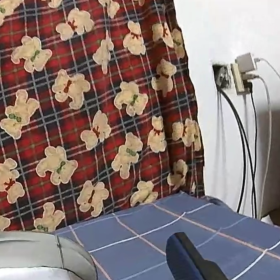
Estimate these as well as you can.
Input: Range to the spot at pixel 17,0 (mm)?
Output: 387 mm
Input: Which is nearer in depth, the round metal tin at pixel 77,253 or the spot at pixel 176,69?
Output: the round metal tin at pixel 77,253
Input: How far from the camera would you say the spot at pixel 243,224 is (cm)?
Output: 37.6 cm
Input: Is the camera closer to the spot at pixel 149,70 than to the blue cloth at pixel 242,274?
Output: nope
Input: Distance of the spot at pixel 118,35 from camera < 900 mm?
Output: yep
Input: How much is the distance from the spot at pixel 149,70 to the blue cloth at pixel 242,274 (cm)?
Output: 43.6 cm
